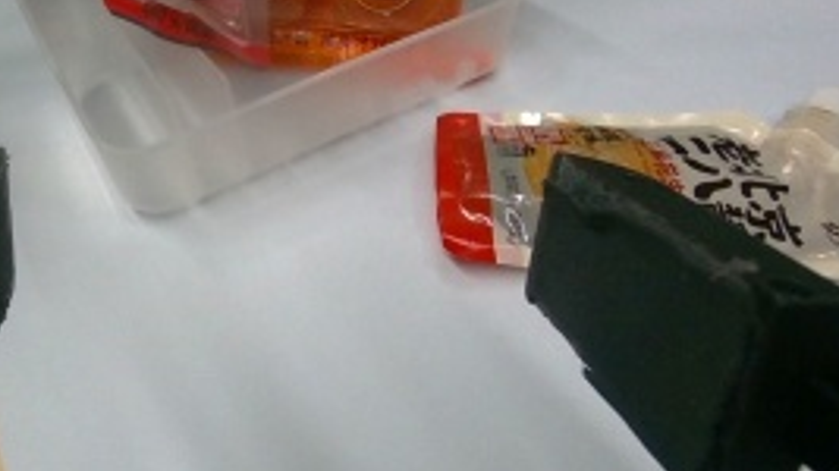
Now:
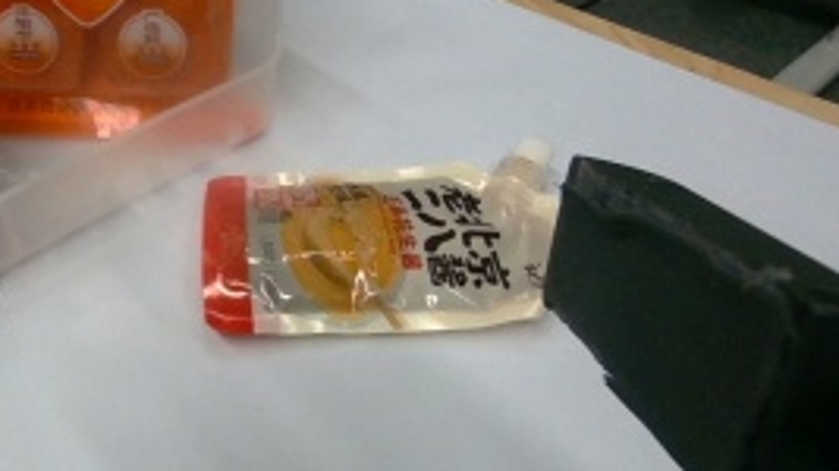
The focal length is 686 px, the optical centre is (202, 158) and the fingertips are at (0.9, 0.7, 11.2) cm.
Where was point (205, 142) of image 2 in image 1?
[430, 79]
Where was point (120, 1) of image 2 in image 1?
out of view
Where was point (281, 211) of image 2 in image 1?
[523, 147]
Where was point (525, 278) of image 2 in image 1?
[823, 236]
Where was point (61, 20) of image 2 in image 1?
out of view
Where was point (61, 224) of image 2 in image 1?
[289, 145]
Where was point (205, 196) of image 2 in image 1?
[435, 129]
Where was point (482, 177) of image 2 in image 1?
[757, 128]
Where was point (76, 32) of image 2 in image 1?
out of view
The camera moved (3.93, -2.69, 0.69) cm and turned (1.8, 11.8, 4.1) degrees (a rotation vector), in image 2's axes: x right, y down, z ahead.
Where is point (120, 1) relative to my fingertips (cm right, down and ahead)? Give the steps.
In image 1: out of view, so can't triangulate
Depth by eye ≈ 35.0 cm
Right of the camera = (x - centre x) × depth / focal length = (120 - 202) × 35.0 / 686 = -4.2 cm
Down from the camera = (y - centre y) × depth / focal length = (1 - 158) × 35.0 / 686 = -8.0 cm
Offset = (right, down, depth) - fingertips = (-4.2, -8.0, 35.0) - (0.9, 0.7, 11.2) = (-5.1, -8.7, 23.8) cm
Between the fingers? no
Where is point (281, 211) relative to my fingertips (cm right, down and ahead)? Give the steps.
In image 1: (523, 147)
Lens distortion: small
With the camera's turn undone = (523, 147) rotated by (-1.8, -11.8, -4.1) degrees = (363, 152)
Disparity in x = 363 - 281 = 82 px
Pixels from centre = 363 - 202 = 161 px
Depth = (focal length × move right - pixels from centre × move ahead) / disparity = (686 × 3.93 - 161 × 0.69) / 82 = (2695.98 - 111.09) / 82 = 2584.89 / 82 = 31.5 cm
Right of the camera = (x - centre x) × depth / focal length = (281 - 202) × 31.5 / 686 = 3.6 cm
Down from the camera = (y - centre y) × depth / focal length = (211 - 158) × 31.5 / 686 = 2.4 cm
Offset = (right, down, depth) - fingertips = (3.6, 2.4, 31.5) - (0.9, 0.7, 11.2) = (2.7, 1.7, 20.3) cm
Between the fingers? no
